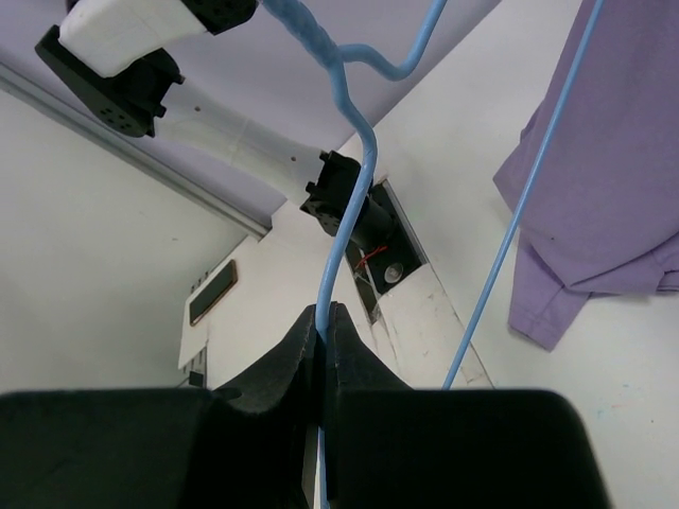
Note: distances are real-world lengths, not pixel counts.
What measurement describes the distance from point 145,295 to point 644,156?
42.19 inches

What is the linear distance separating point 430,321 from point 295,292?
29.8 cm

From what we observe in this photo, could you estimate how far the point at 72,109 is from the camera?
0.679m

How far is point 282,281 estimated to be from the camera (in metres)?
0.762

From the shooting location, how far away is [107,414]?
0.106ft

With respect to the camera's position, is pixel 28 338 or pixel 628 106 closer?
pixel 628 106

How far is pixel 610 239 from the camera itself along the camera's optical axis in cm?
32.7

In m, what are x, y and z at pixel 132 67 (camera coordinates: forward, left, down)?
(0.429, 0.217, -0.197)

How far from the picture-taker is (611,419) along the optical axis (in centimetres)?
31.7

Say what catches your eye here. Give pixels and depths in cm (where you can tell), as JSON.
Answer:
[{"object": "wire", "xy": [354, 206]}, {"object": "shirt", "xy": [605, 202], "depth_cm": 32.9}]

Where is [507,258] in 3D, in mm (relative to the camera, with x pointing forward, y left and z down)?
(446, -177, 1)

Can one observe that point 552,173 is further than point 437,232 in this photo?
No

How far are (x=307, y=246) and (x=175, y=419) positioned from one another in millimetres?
723

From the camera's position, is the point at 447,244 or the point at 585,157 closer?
the point at 585,157

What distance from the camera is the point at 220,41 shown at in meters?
0.657

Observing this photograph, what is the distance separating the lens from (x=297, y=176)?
500 mm

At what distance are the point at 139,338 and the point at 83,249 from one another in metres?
0.350

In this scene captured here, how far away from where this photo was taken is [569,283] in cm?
36.6
